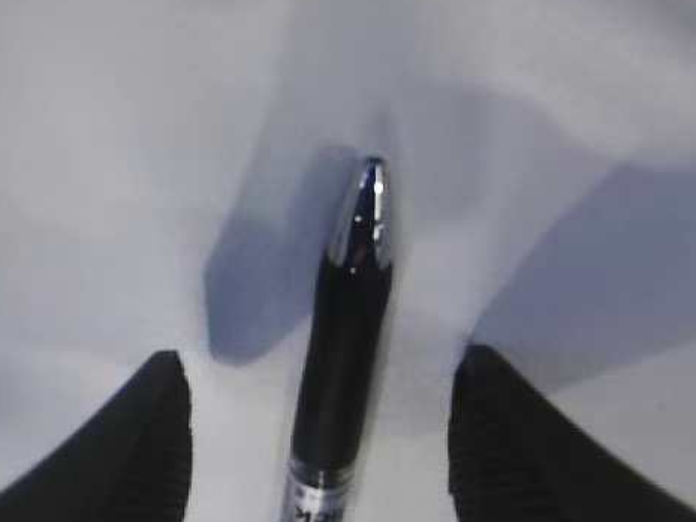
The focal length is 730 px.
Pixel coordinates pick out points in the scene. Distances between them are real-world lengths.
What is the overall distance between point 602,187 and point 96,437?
0.08m

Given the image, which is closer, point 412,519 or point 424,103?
point 424,103

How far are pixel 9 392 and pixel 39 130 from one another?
58 mm

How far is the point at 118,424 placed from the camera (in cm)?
9.1

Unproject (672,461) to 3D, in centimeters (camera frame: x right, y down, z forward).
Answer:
(5.4, 3.3, 12.7)

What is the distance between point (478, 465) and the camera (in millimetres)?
103

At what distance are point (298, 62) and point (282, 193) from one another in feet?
0.07

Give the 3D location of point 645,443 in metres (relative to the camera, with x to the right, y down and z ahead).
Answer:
(0.049, 0.030, 0.127)

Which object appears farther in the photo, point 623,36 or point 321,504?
point 321,504

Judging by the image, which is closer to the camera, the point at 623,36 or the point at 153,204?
the point at 623,36

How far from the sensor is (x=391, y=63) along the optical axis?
10.3cm

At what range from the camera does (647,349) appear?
118mm

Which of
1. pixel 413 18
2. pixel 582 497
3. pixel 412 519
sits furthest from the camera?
pixel 412 519

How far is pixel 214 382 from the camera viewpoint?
0.14 m

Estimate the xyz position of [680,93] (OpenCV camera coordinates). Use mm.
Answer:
(44, -22, 99)

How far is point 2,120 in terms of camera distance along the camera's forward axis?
4.59 inches

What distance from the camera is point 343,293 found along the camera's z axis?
11.1cm

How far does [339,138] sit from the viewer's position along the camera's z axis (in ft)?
0.36

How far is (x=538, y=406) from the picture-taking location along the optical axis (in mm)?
98

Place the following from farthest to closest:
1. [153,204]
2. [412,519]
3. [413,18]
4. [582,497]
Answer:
1. [412,519]
2. [153,204]
3. [413,18]
4. [582,497]

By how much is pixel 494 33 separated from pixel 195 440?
9.3cm

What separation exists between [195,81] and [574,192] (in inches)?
2.29
